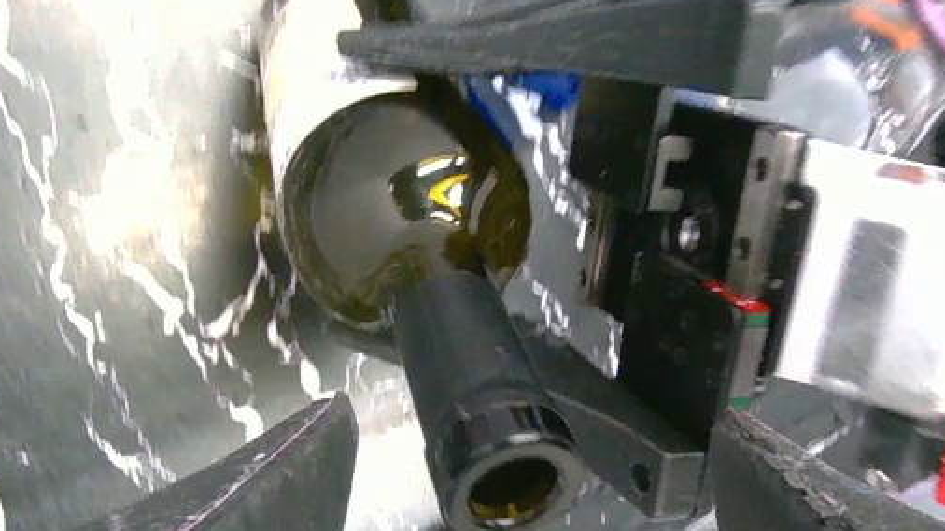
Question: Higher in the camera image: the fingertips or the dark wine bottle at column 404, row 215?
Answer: The dark wine bottle at column 404, row 215.

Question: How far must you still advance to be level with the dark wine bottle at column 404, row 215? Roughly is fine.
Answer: 8 centimeters.

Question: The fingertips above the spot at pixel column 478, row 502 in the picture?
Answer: Yes.

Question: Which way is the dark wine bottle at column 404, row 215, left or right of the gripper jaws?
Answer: Left.

